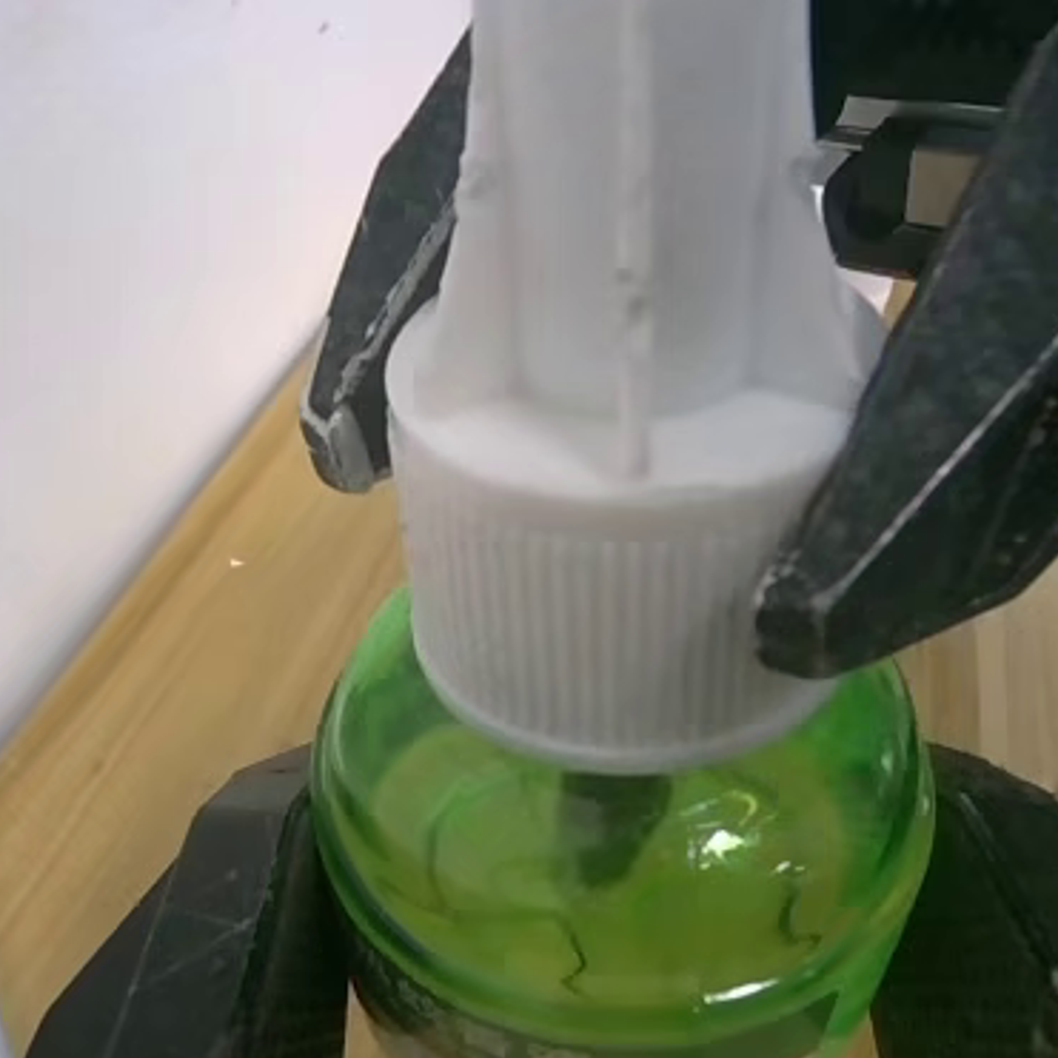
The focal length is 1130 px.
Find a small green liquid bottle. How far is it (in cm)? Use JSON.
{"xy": [620, 905], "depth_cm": 6.5}
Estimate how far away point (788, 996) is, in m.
0.067
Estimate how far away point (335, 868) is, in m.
0.073
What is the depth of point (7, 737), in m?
0.286
